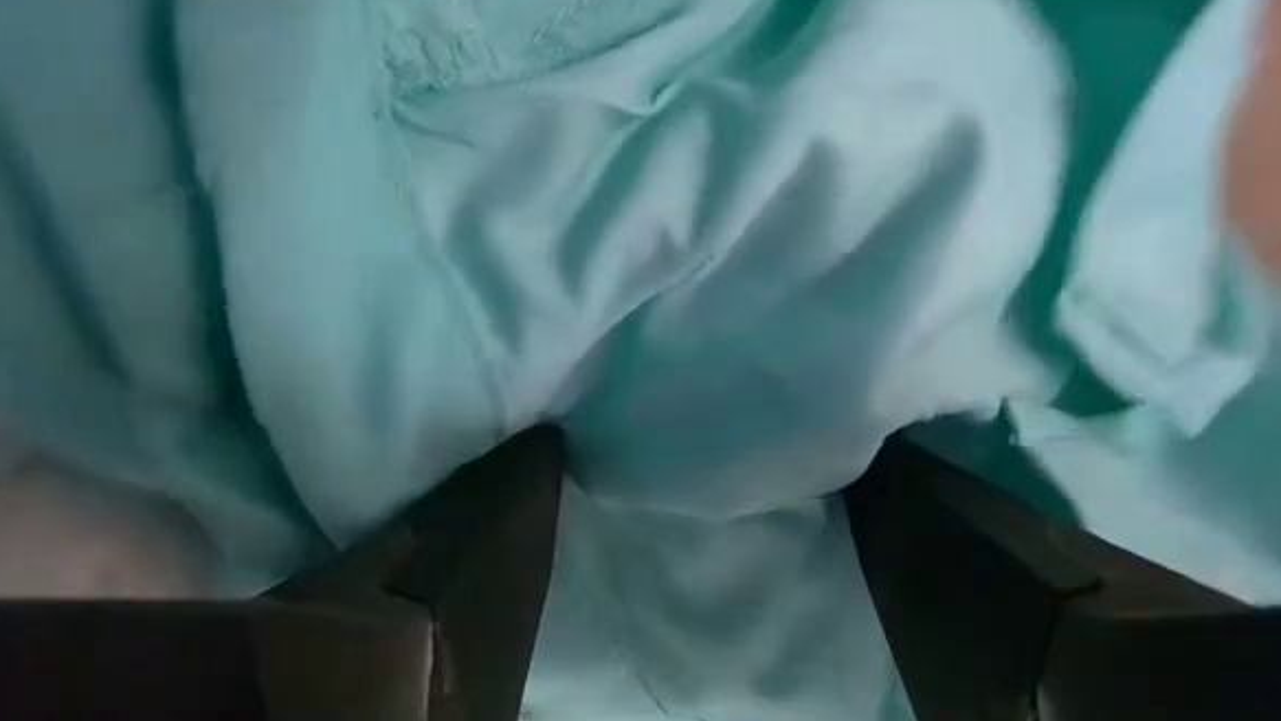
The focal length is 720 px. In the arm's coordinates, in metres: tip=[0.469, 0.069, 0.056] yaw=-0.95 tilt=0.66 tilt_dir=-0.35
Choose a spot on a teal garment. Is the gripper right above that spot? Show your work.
Teal garment: pixel (688, 267)
Where the gripper would land: (695, 456)
Gap right in the image ≈ -0.011 m
Gap up in the image ≈ 0.028 m
Image right, in the arm's axes = (cos(yaw), sin(yaw)) = (cos(-0.95), sin(-0.95)) = (0.582, -0.813)
Image up, in the arm's axes = (-sin(yaw), cos(yaw)) = (0.813, 0.582)
Move = gap right · image right + gap up · image up = -0.011 · (0.582, -0.813) + 0.028 · (0.813, 0.582) = (0.016, 0.025) m
New position = tip + move = (0.469, 0.069) + (0.016, 0.025) = (0.485, 0.094) m
Distance to move = √(0.016² + 0.025²) = 0.030 m
Lined up (within 0.02 m)? 0.030 ≥ 0.02, so no
